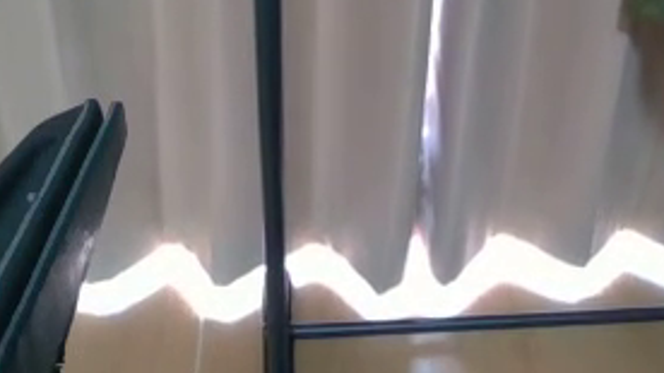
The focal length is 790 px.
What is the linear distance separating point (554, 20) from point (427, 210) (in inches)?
10.95

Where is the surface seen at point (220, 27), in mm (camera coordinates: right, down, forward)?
(-117, -167, 823)

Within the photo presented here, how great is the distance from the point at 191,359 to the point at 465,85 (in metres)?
0.46

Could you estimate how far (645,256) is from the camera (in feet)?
3.49

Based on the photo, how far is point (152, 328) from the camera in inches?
39.42

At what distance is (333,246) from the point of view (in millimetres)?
1053

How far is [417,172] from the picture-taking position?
939mm

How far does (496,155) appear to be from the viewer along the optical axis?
96.0 centimetres

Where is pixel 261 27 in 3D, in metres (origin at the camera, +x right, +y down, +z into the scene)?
(-0.057, -0.128, 0.630)

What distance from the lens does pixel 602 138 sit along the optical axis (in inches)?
36.51

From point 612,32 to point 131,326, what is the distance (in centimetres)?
67.1

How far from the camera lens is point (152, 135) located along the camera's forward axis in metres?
0.95

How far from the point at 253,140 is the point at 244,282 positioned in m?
0.21

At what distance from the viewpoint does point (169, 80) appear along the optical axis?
904 millimetres

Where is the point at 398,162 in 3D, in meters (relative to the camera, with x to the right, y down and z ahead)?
(0.076, -0.029, 0.926)

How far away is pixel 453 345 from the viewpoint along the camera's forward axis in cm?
98.5

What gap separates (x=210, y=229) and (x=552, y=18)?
48.2 centimetres

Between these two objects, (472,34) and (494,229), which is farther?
(494,229)

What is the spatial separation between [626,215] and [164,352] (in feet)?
2.02
